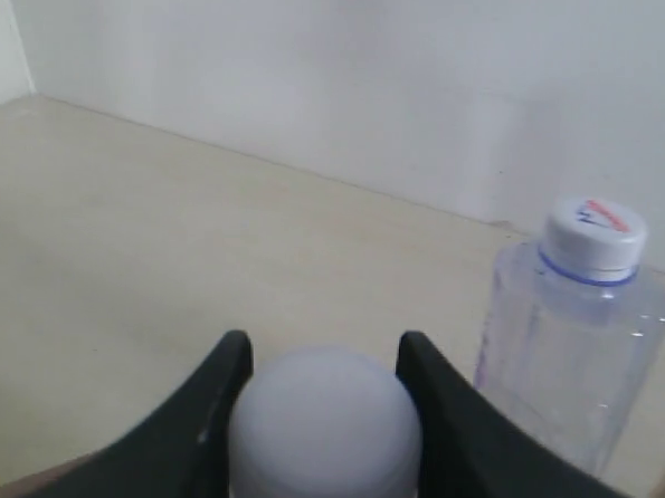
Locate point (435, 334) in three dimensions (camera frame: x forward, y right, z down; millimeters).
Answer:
(481, 89, 74)

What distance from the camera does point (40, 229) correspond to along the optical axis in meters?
0.601

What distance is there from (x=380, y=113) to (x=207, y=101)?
0.869ft

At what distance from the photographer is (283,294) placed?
0.519 m

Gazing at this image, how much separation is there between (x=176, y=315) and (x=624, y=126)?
1.444 feet

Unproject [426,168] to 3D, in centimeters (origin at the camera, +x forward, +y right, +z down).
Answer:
(63.3, 10.8, -9.4)

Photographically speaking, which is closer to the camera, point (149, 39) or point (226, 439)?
point (226, 439)

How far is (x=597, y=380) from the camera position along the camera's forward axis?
0.210 metres

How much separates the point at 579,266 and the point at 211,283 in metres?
0.390

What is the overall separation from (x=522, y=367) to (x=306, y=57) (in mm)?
507

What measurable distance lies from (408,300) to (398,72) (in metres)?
0.251

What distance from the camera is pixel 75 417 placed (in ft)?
1.314

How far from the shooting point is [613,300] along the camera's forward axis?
0.201 meters

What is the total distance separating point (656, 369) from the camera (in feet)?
1.492

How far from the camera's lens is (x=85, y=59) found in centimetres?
83.9

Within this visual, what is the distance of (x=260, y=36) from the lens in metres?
0.654

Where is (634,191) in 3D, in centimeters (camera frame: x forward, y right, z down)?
(53.2, 28.8, -5.5)

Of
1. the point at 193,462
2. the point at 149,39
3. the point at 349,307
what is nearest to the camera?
the point at 193,462

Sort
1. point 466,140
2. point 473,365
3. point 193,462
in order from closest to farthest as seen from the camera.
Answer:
1. point 193,462
2. point 473,365
3. point 466,140

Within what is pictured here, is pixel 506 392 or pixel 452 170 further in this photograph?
pixel 452 170

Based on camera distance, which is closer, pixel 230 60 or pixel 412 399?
pixel 412 399

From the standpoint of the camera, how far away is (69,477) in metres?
0.067
